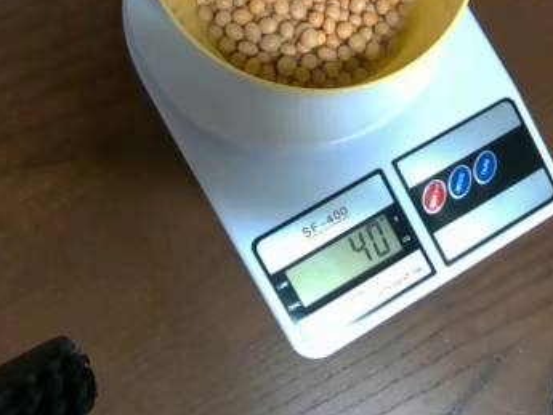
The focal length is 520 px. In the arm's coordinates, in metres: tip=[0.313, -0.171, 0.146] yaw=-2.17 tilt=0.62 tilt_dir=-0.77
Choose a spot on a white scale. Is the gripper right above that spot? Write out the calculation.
White scale: at (364, 217)
Spot straight below the gripper: (290, 318)
Error right in the image ~ 0.032 m
Error up in the image ~ 0.045 m
Image right, in the arm's axes = (cos(yaw), sin(yaw)) = (cos(-2.17), sin(-2.17)) = (-0.564, -0.826)
Image up, in the arm's axes = (-sin(yaw), cos(yaw)) = (0.826, -0.564)
Move = error right * image right + error up * image up = 0.032 * (-0.564, -0.826) + 0.045 * (0.826, -0.564) = (0.019, -0.052) m
Target = tip + move = (0.313, -0.171) + (0.019, -0.052) = (0.332, -0.223) m
Distance to move = sqrt(0.019**2 + (-0.052)**2) = 0.055 m
Lined up (within 0.02 m)? 0.055 >= 0.02, so no
